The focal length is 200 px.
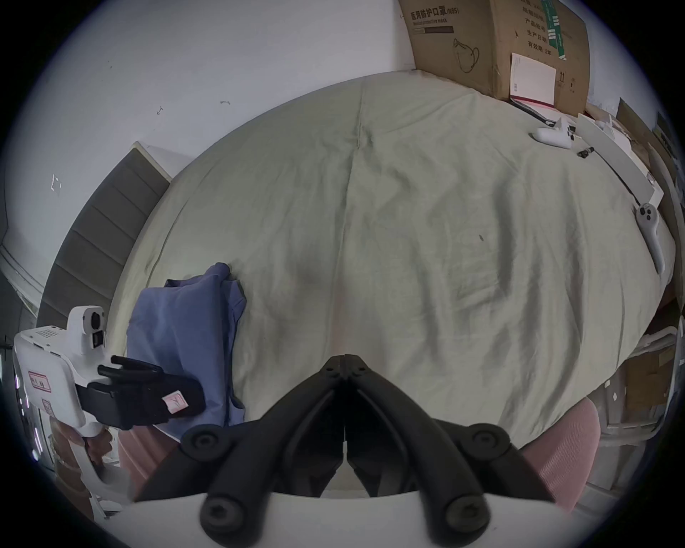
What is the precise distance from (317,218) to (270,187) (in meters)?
0.139

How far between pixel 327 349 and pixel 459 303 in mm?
111

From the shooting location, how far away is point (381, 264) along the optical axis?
0.176 meters

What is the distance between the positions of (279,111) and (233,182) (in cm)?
51.2

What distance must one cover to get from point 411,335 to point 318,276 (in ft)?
0.324

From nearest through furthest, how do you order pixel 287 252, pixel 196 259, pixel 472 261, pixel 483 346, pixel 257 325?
pixel 483 346, pixel 472 261, pixel 257 325, pixel 287 252, pixel 196 259

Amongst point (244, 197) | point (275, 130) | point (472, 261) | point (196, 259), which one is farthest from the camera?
point (275, 130)

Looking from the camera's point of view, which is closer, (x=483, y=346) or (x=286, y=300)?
(x=483, y=346)

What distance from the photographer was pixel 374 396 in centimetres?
6.3

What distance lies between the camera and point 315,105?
49.7 cm

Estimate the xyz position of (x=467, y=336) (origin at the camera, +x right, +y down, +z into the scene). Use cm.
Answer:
(9.3, 4.6, 12.8)

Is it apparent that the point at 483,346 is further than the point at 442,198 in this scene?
No

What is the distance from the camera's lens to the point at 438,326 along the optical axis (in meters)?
0.139

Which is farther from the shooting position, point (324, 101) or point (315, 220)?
point (324, 101)

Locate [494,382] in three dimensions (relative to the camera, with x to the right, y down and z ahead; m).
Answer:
(0.110, 0.078, 0.106)

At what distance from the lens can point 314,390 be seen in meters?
0.069

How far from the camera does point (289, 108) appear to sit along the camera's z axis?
1.927ft

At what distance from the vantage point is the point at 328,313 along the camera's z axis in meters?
0.170

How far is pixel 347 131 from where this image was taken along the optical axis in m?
0.318

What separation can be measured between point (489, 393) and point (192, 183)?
0.852 m

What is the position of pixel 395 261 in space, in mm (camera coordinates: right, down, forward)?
(46, -11, 174)

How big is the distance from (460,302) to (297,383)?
148 millimetres

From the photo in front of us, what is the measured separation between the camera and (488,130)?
0.745ft
